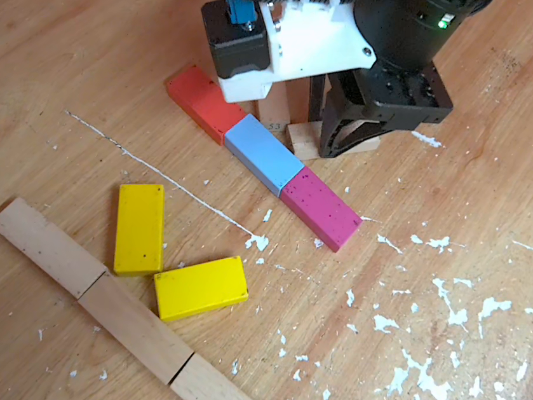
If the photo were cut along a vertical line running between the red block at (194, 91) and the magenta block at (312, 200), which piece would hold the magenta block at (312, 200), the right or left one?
Right.
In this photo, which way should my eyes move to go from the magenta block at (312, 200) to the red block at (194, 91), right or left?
Left.
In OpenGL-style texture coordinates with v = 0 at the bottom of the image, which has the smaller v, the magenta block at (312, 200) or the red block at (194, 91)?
The magenta block.
